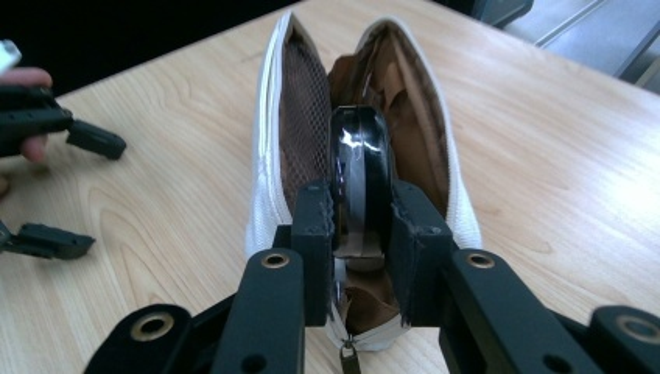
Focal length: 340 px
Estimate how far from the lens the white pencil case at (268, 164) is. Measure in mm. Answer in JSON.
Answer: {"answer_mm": 132}
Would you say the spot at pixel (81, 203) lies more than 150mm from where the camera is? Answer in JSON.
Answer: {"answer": true}
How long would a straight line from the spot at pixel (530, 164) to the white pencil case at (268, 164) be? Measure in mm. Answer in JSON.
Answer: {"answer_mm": 246}
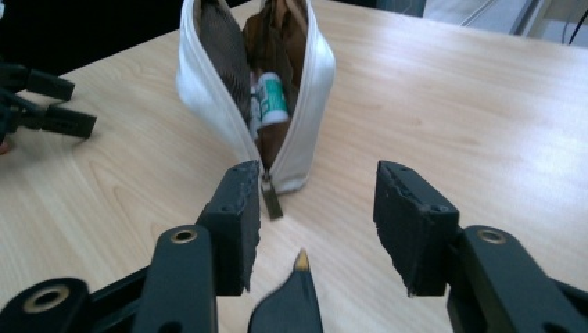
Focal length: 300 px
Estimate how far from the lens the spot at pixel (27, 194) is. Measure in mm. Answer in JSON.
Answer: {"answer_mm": 247}
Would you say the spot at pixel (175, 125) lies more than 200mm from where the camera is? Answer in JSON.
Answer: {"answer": true}
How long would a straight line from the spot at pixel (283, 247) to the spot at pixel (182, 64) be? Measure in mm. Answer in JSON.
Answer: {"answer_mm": 127}
